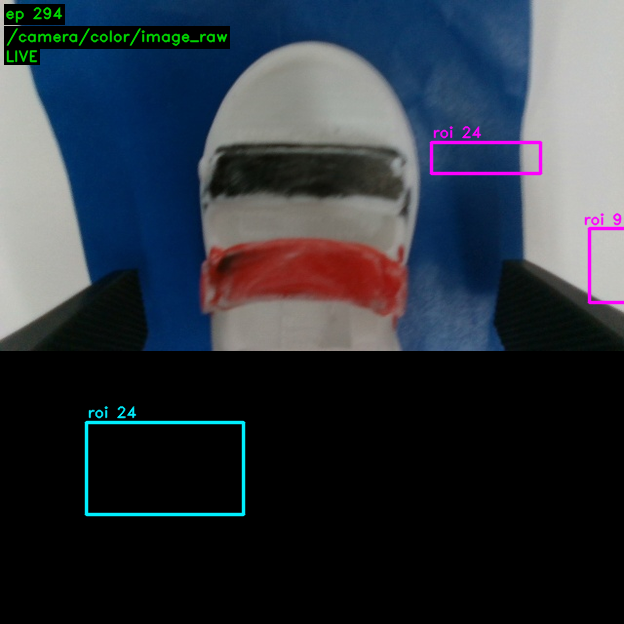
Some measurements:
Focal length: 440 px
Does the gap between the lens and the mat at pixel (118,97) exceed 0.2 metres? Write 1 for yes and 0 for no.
0
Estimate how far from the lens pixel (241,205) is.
0.105 metres
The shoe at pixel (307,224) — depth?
0.105 metres
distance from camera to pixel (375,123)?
0.108 metres
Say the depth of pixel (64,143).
0.126 metres
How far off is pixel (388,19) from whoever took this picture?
0.116 metres
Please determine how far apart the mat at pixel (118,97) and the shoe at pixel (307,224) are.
0.064 metres
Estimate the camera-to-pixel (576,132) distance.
0.122 metres
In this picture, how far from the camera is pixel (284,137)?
0.105 metres
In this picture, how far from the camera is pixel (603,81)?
0.118 metres
